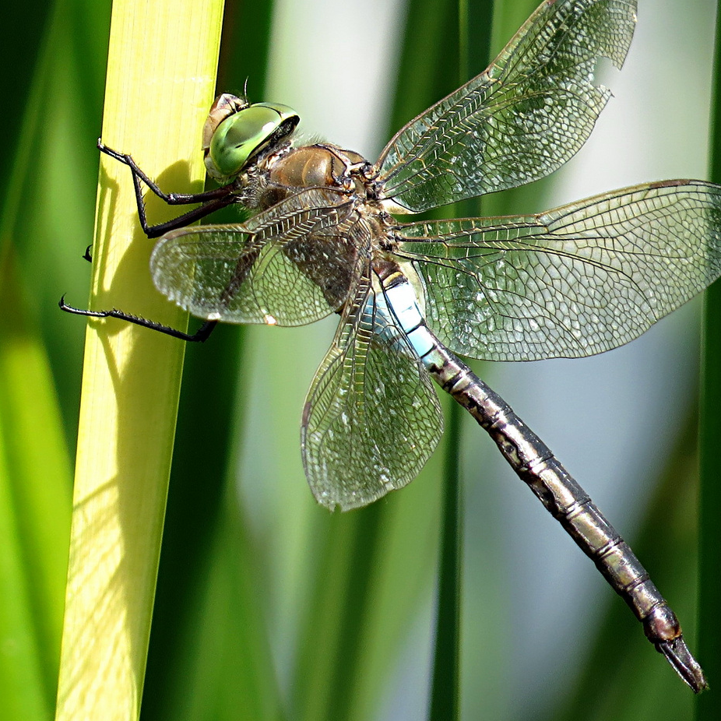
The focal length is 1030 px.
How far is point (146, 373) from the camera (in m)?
0.065
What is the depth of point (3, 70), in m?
0.073
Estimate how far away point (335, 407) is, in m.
0.088
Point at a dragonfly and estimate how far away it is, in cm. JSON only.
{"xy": [449, 265], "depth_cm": 10.2}
